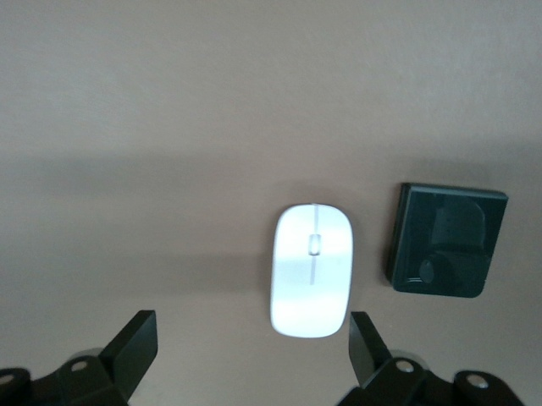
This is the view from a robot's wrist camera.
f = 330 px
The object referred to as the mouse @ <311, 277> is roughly 4 inches long.
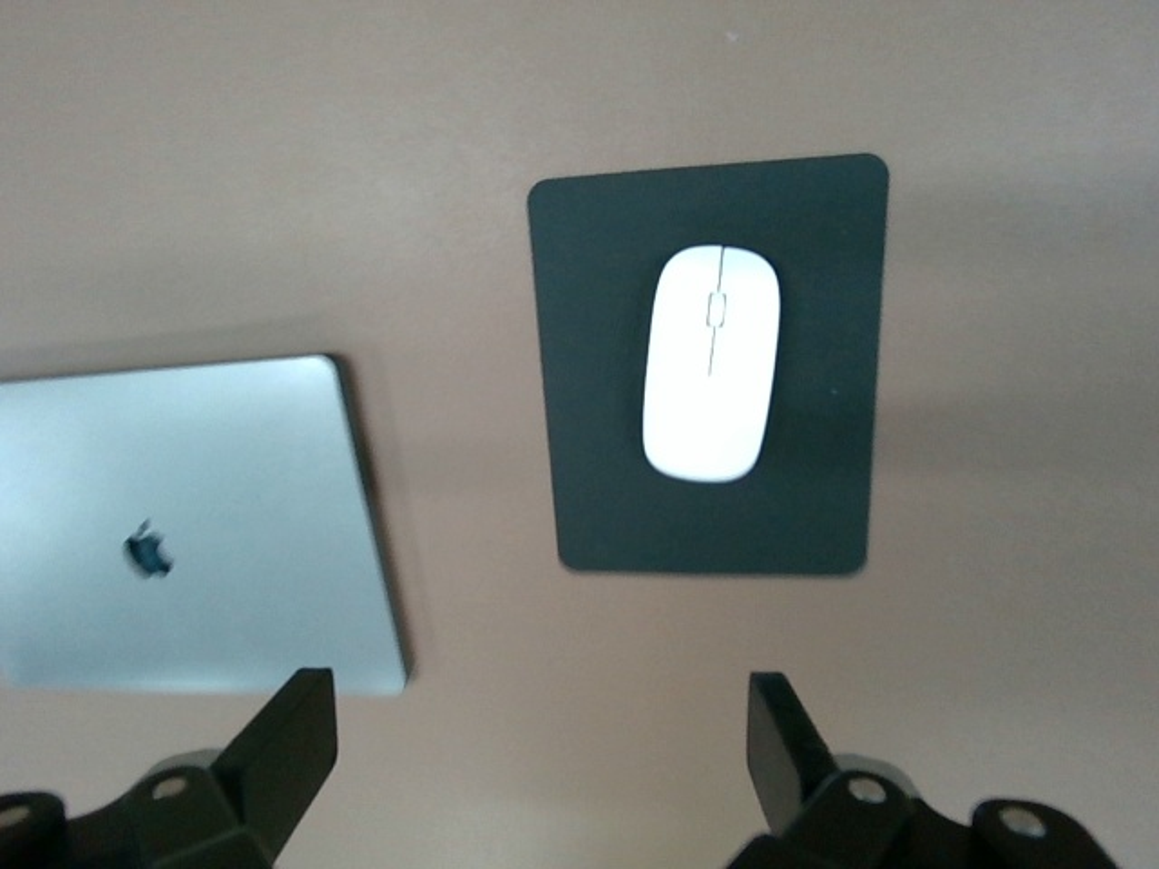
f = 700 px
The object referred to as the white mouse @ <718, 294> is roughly 4 inches long.
